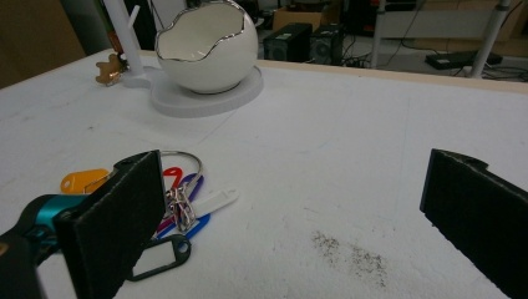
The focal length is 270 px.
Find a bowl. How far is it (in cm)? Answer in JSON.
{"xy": [197, 30], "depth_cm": 39.6}
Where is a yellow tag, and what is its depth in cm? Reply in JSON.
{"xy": [81, 182], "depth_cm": 25.3}
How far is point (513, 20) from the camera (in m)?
1.916
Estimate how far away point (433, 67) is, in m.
1.905
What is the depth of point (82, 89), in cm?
46.4
